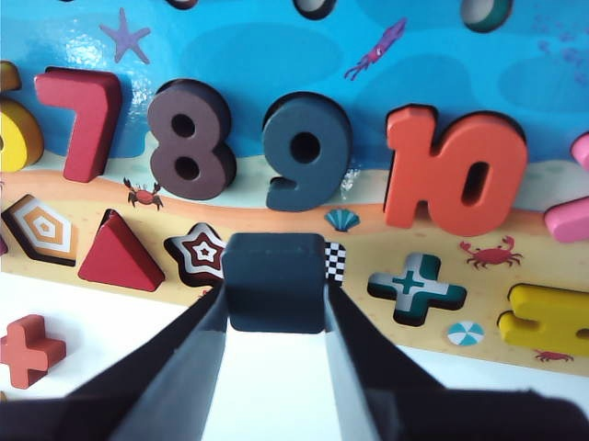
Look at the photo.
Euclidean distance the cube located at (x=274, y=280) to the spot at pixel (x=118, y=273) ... 0.088 m
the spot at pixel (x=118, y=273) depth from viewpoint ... 0.175 m
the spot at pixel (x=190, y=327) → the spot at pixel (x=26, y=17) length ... 0.117 m
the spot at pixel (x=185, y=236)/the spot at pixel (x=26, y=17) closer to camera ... the spot at pixel (x=26, y=17)
